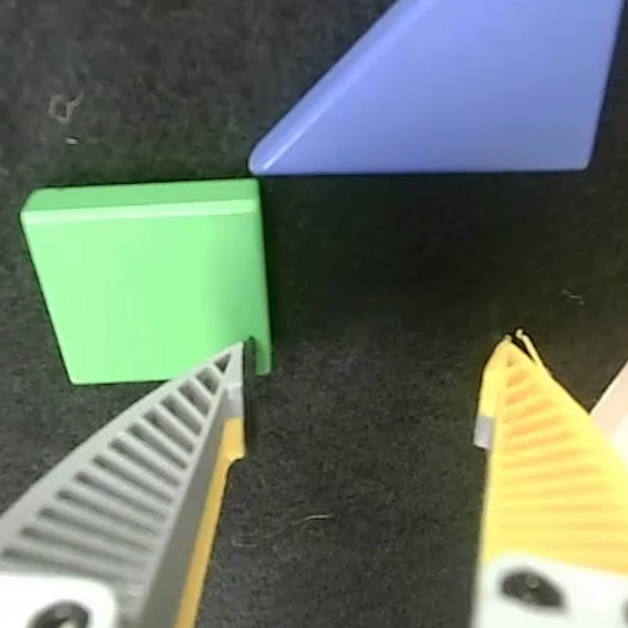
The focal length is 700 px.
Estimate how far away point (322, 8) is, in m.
0.09
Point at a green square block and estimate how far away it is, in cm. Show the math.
Location: (152, 271)
Endpoints: (42, 288), (264, 273)
Apparent size = sqrt((264 - 42)^2 + (288 - 273)^2) = 223 px
True size: about 3.5 cm
Depth = focal length * true size / apparent size = 700 * 3.5 / 223 = 11.0 cm
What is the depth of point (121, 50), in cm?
9.8
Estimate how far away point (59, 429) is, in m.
0.14
